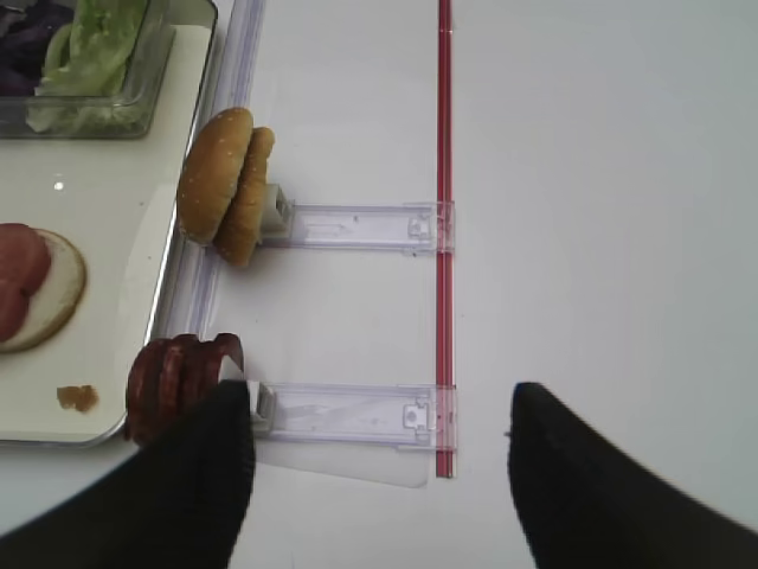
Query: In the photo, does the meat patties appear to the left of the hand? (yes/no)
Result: Yes.
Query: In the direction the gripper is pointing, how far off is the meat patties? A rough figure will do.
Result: 17 centimeters.
